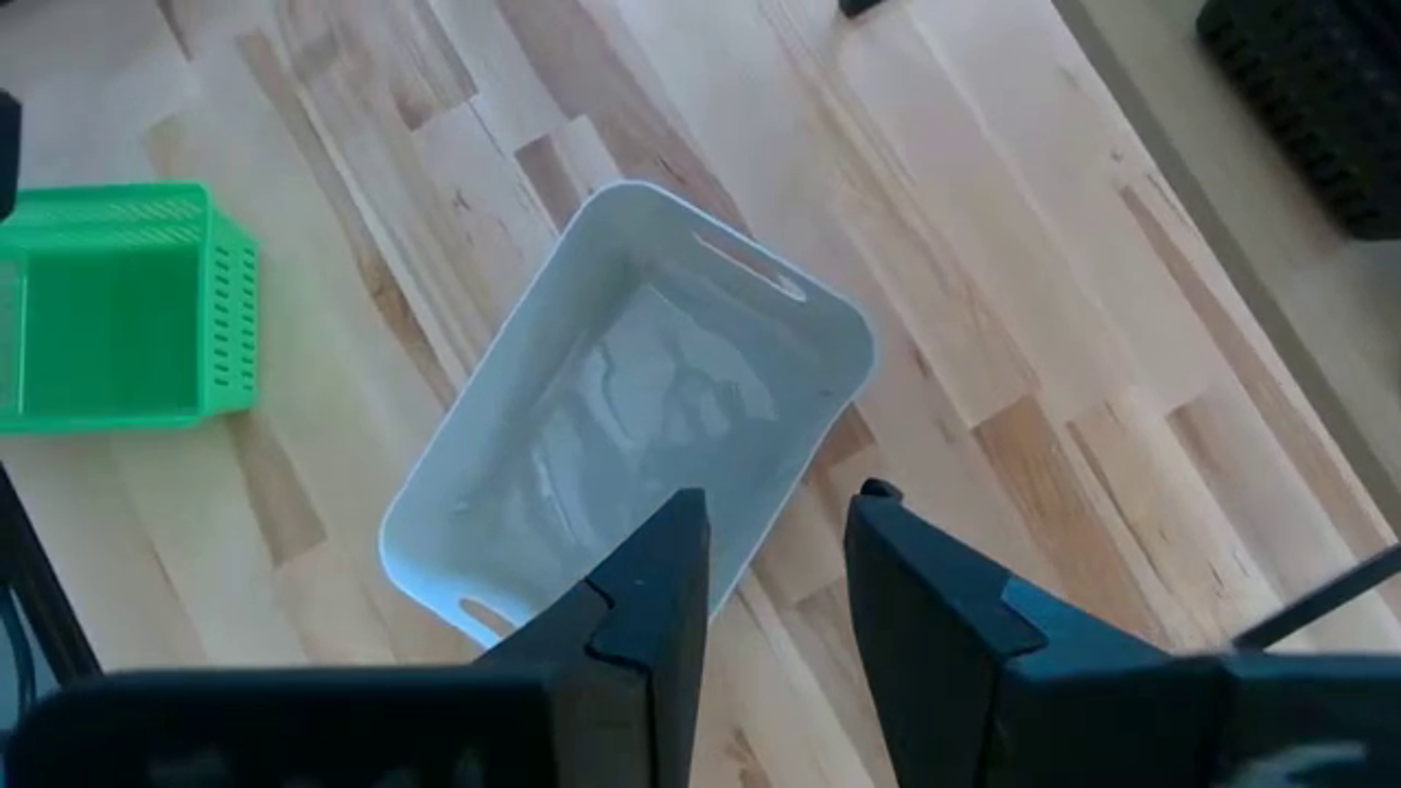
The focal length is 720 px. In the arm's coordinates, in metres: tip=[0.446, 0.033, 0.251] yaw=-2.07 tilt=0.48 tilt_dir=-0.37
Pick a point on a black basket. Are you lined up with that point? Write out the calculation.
Black basket: pixel (1305, 53)
Going straight down, the gripper lands at: (768, 491)
Offset right in the picture ≈ 0.143 m
Offset up in the picture ≈ 0.120 m
Picture right, in the arm's axes = (cos(yaw), sin(yaw)) = (cos(-2.07), sin(-2.07)) = (-0.479, -0.878)
Picture up, in the arm's axes = (-sin(yaw), cos(yaw)) = (0.878, -0.479)
Move = offset right · picture right + offset up · picture up = 0.143 · (-0.479, -0.878) + 0.120 · (0.878, -0.479) = (0.037, -0.183) m
Goal = tip + move = (0.446, 0.033) + (0.037, -0.183) = (0.483, -0.150) m
Length of the move = √(0.037² + (-0.183)²) = 0.187 m
Lined up (within 0.02 m)? 0.187 ≥ 0.02, so no
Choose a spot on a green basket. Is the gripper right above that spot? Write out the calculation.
Green basket: pixel (128, 261)
Going straight down, the gripper lands at: (768, 491)
Offset right in the picture ≈ -0.340 m
Offset up in the picture ≈ 0.118 m
Picture right, in the arm's axes = (cos(yaw), sin(yaw)) = (cos(-2.07), sin(-2.07)) = (-0.479, -0.878)
Picture up, in the arm's axes = (-sin(yaw), cos(yaw)) = (0.878, -0.479)
Move = offset right · picture right + offset up · picture up = -0.340 · (-0.479, -0.878) + 0.118 · (0.878, -0.479) = (0.266, 0.242) m
Goal = tip + move = (0.446, 0.033) + (0.266, 0.242) = (0.712, 0.275) m
Length of the move = √(0.266² + 0.242²) = 0.360 m
Lined up (within 0.02 m)? 0.360 ≥ 0.02, so no
